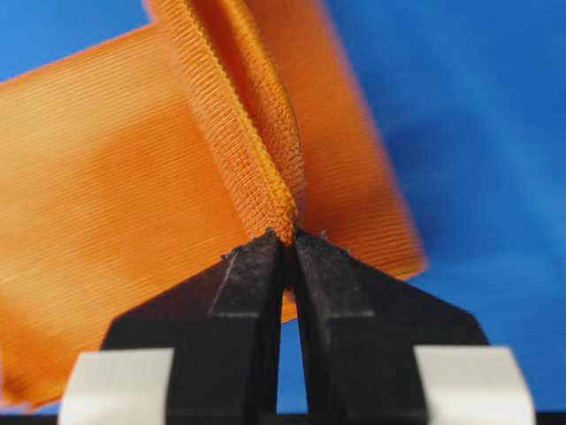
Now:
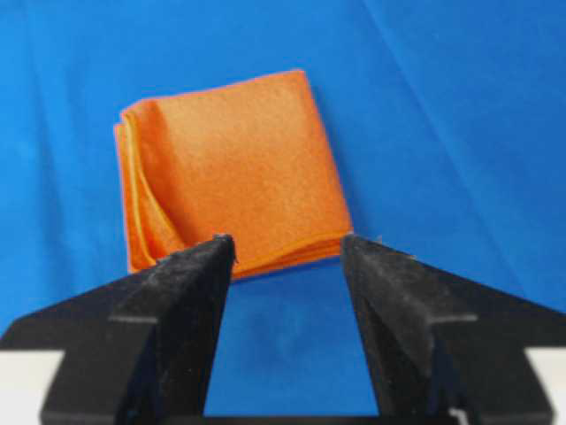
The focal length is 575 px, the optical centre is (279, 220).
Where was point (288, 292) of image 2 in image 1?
hidden
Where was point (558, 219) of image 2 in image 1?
out of view
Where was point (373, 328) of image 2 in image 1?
on the gripper
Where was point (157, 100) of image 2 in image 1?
out of view
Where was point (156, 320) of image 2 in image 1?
on the gripper
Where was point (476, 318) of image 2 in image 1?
on the gripper
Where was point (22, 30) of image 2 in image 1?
out of view
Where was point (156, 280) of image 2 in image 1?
on the gripper
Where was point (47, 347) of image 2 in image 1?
on the gripper
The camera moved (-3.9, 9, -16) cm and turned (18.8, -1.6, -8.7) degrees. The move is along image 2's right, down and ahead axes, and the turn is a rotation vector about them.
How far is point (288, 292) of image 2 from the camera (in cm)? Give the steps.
Match in image 1: hidden, so can't triangulate
Depth ≈ 36.8 cm
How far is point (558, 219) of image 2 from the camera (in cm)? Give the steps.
Match in image 1: out of view, so can't triangulate
Depth ≈ 38.4 cm
